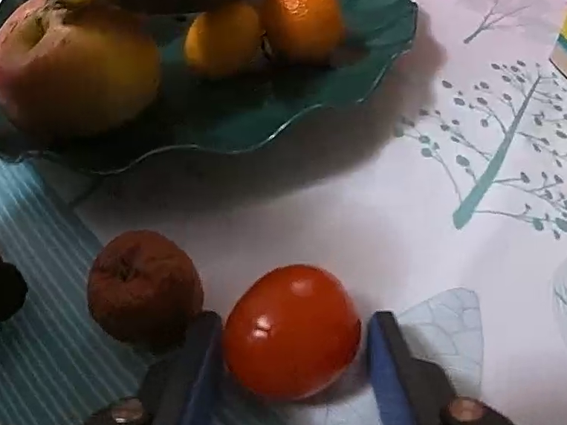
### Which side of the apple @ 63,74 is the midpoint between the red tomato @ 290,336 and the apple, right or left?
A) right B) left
A

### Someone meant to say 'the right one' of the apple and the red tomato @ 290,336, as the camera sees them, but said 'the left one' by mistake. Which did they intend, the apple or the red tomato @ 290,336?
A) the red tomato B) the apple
A

